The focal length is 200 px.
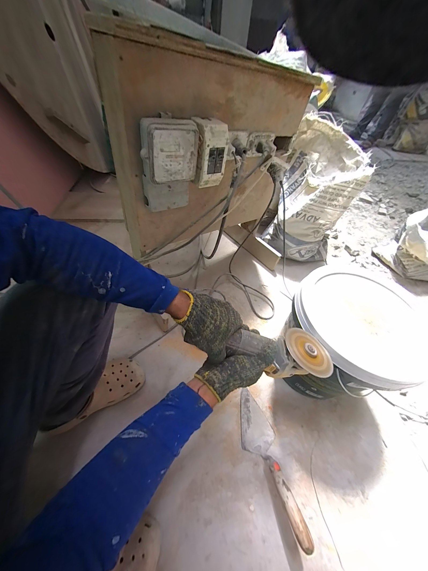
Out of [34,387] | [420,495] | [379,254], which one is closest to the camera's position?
[34,387]

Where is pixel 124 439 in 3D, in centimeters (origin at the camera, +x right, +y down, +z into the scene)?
(-13.5, 23.0, 29.8)

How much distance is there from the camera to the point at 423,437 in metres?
0.604

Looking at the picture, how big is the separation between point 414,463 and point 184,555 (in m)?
0.645

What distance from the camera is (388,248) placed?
1121mm

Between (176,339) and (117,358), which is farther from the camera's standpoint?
(176,339)

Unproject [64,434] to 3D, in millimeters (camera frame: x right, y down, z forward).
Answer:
(-410, 408, 545)

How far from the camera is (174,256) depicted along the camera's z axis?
99.8 cm

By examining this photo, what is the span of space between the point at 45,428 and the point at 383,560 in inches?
33.19

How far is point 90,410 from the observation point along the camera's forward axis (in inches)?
21.24

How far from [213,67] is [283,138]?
0.359 metres

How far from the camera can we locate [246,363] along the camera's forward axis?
34.5 centimetres

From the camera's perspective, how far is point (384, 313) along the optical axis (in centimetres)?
47.0

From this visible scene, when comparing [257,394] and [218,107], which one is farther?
[257,394]

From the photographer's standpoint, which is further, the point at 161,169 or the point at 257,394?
the point at 257,394

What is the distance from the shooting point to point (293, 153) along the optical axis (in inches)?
36.69

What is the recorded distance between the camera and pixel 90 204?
1254mm

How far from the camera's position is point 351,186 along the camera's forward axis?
785 mm

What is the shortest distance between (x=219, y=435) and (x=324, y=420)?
12.81 inches

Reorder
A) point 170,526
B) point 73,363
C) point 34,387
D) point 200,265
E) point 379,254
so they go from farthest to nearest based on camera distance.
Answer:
point 379,254
point 200,265
point 170,526
point 73,363
point 34,387

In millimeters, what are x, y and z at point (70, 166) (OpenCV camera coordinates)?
(-863, -713, 1193)

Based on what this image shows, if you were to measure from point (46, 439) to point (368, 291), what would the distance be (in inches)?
36.89

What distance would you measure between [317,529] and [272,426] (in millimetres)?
207
